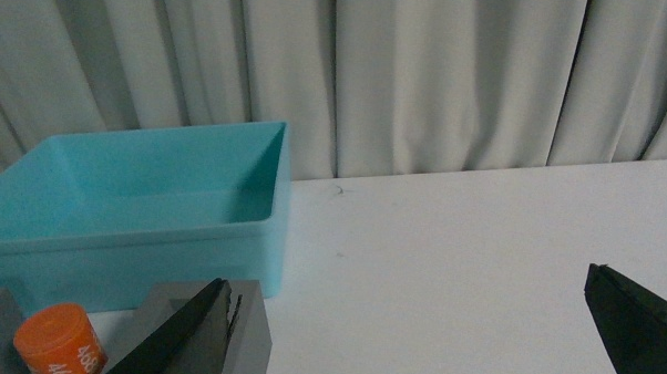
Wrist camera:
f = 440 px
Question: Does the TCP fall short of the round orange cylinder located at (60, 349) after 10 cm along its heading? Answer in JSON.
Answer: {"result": true}

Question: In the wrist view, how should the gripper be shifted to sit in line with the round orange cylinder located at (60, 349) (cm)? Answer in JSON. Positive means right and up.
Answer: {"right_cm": -22.5, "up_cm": -19.6}

